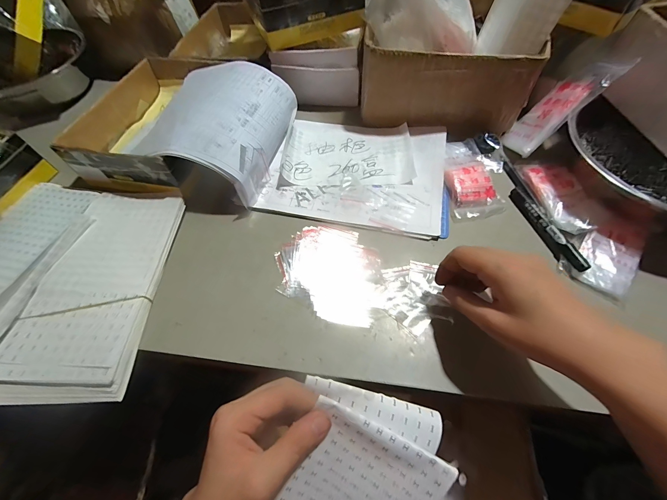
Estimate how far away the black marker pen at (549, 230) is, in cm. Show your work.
Opposite edges: (509, 194), (585, 271)
Physical size across the view ≈ 13.7 cm
Size in the image = sqrt((585 - 509)^2 + (271 - 194)^2) = 108 px
Focal length ≈ 280 px
Depth = focal length * physical size / size in the image = 280 * 13.7 / 108 = 35.5 cm
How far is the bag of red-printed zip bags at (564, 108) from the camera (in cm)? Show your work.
Opposite edges: (520, 155), (634, 59)
Physical size across the view ≈ 21.4 cm
Size in the image = sqrt((634 - 520)^2 + (155 - 59)^2) = 149 px
Depth = focal length * physical size / size in the image = 280 * 21.4 / 149 = 40.2 cm
